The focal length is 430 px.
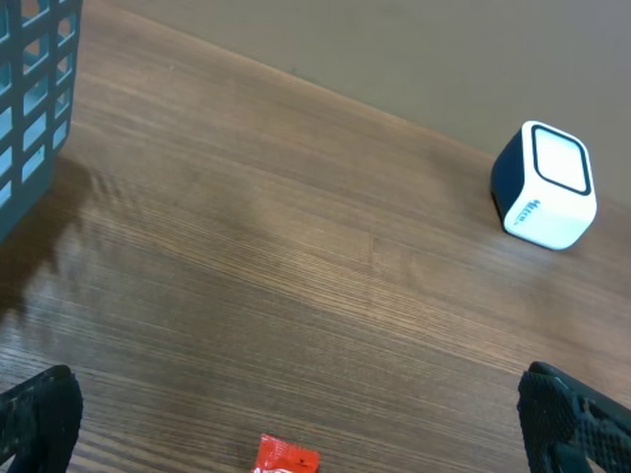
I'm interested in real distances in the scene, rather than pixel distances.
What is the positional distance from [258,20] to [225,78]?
0.333 ft

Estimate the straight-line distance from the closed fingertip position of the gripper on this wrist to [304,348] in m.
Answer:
0.19

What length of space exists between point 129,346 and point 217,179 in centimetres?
17.4

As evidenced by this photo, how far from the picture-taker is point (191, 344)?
0.25 m

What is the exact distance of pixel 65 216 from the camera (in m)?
0.28

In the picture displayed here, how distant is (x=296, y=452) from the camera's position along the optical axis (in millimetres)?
216

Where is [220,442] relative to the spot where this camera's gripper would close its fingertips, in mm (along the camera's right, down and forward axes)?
(-46, 73, 123)

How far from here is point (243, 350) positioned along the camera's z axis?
10.27 inches

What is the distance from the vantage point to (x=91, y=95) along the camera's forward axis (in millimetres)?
392

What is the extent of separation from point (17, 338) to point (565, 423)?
248 millimetres

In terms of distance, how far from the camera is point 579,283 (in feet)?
1.49

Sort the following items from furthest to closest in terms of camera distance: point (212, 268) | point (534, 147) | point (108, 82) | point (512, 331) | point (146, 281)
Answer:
1. point (534, 147)
2. point (108, 82)
3. point (512, 331)
4. point (212, 268)
5. point (146, 281)

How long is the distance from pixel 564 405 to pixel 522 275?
38.4cm

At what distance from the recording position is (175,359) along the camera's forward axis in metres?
0.24

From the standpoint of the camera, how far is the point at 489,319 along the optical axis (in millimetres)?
362

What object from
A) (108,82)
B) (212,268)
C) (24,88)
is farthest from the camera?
(108,82)

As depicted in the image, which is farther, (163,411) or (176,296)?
(176,296)

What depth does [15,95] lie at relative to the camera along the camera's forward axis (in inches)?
7.53

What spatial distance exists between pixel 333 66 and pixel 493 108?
224 mm

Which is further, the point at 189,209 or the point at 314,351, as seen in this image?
the point at 189,209

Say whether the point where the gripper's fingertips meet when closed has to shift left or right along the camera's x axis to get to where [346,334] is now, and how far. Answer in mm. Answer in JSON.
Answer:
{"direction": "right", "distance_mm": 25}

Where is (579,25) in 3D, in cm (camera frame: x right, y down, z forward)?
(31.1, -24.9, 50.8)

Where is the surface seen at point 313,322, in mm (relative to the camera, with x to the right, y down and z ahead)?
(-2, 60, 296)

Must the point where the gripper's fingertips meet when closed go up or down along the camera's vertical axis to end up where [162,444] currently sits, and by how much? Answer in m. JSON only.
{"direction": "down", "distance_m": 0.070}

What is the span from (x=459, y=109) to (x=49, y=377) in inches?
23.61

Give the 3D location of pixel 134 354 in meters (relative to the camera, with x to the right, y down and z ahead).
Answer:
(-0.102, 0.066, 0.235)

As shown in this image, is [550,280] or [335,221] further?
[550,280]
